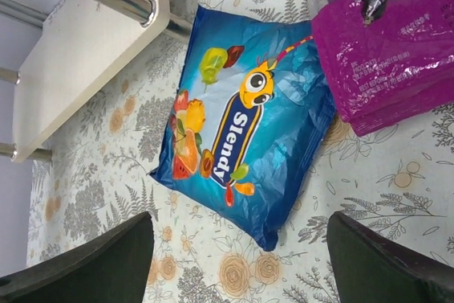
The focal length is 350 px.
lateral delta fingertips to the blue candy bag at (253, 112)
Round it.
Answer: 1 cm to the right, roughly.
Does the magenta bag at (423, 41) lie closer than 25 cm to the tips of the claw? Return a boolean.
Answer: True
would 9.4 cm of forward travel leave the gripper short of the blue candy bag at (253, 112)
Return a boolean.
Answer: True
